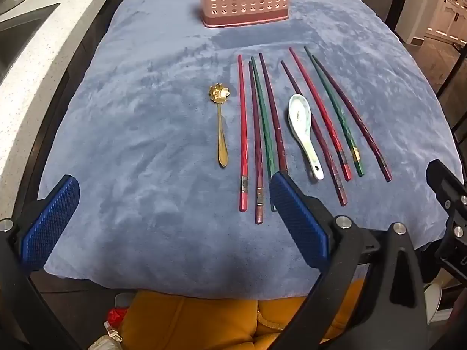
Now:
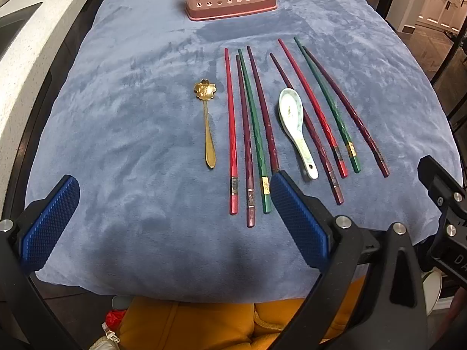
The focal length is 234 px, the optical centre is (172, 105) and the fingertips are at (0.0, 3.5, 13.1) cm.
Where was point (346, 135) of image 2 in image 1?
[352, 141]
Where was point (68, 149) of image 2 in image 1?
[86, 145]
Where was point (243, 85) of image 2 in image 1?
[255, 90]
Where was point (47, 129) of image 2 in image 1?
[64, 125]
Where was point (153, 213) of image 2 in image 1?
[167, 207]
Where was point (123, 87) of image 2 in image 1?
[140, 87]
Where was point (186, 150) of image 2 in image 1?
[201, 149]
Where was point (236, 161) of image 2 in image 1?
[247, 161]
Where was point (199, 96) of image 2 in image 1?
[213, 99]
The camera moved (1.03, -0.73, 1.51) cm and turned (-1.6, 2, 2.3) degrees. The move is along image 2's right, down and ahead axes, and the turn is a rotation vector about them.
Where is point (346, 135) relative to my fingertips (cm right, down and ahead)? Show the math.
Same point in image 1: (352, 141)
Lens distortion: too large to triangulate
Estimated depth ≈ 23.1 cm
Right of the camera ≈ 21.8 cm
Down from the camera ≈ 3.8 cm
Offset = (right, down, depth) - fingertips = (21.8, 3.8, 23.1) - (0.0, 3.5, 13.1) = (21.8, 0.3, 10.0) cm
Is that point where the fingertips would close? no
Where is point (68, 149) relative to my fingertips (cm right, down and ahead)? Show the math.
Same point in image 1: (86, 145)
Lens distortion: too large to triangulate
Estimated depth ≈ 28.2 cm
Right of the camera ≈ -13.7 cm
Down from the camera ≈ 5.8 cm
Offset = (right, down, depth) - fingertips = (-13.7, 5.8, 28.2) - (0.0, 3.5, 13.1) = (-13.7, 2.3, 15.1) cm
Is that point where the fingertips would close? no
